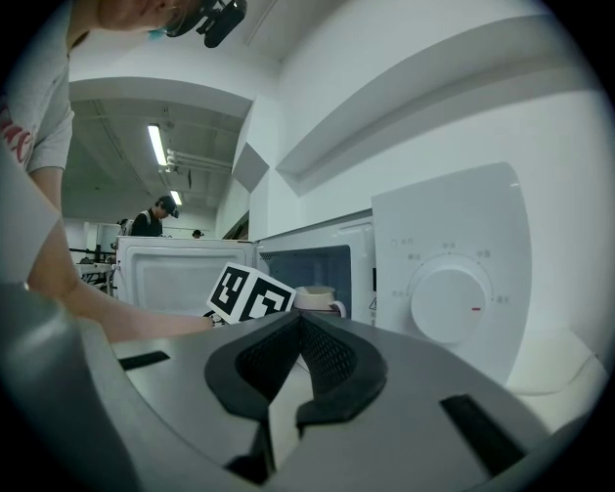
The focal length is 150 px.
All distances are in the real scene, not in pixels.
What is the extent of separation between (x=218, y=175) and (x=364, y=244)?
4239mm

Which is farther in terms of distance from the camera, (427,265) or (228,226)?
(228,226)

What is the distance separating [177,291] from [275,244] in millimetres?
270

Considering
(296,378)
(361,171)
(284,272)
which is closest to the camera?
(296,378)

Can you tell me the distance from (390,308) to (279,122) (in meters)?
1.141

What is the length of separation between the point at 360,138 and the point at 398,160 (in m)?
0.217

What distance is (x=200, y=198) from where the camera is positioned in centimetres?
422.6

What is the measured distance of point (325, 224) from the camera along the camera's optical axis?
0.612 feet

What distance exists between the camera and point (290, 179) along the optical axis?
2.739 ft

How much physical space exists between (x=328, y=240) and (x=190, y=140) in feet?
11.712

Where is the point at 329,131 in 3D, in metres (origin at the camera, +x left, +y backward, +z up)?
(-0.096, -0.521, 0.479)

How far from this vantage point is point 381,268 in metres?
0.096

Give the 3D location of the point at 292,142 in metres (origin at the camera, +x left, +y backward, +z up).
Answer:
(0.071, -0.631, 0.509)

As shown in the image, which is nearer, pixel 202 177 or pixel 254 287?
pixel 254 287

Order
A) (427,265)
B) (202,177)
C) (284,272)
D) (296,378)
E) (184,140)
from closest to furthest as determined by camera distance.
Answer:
1. (427,265)
2. (296,378)
3. (284,272)
4. (184,140)
5. (202,177)

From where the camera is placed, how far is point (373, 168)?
48.1 cm

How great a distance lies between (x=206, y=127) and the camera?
1.771 m

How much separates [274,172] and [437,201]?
2.799 ft

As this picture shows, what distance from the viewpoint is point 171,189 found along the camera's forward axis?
10.209ft

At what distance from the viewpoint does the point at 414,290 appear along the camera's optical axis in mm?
72

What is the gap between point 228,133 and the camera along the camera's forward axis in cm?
205.5

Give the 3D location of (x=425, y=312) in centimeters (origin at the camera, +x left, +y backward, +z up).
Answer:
(-6.5, -6.5, -3.7)

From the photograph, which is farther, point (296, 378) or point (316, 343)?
point (296, 378)
